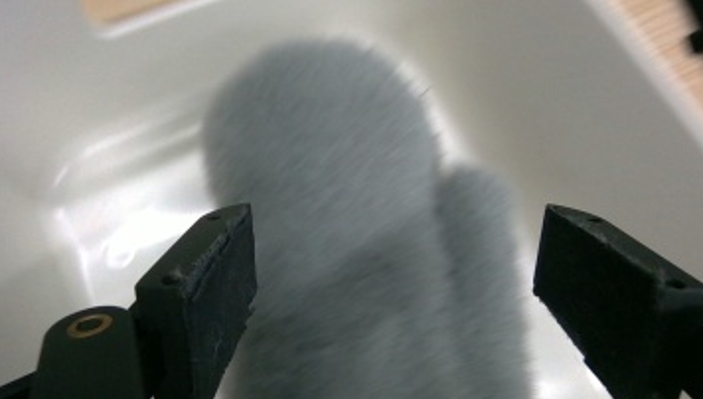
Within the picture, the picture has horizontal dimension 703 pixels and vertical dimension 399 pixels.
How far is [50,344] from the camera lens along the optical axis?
61mm

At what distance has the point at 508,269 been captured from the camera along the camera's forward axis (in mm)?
203

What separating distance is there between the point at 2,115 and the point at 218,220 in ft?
0.410

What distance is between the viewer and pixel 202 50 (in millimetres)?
181

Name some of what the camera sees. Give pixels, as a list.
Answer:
- grey mitten (366, 265)

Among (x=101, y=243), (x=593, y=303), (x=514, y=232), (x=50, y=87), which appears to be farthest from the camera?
(x=514, y=232)

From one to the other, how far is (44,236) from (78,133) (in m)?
0.045

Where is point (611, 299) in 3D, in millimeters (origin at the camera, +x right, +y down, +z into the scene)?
(48, 18, 77)

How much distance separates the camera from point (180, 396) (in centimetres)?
7.1

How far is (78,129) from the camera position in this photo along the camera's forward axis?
0.602 ft

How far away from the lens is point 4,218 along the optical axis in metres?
0.167

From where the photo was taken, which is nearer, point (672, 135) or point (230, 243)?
point (230, 243)

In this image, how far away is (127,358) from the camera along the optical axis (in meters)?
0.058

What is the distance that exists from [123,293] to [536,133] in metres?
0.206

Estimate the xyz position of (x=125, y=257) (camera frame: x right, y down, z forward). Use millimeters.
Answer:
(-96, 25, 182)

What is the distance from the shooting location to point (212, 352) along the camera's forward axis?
0.253 ft

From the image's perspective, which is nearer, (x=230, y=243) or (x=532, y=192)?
(x=230, y=243)

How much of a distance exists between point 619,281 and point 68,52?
0.176m
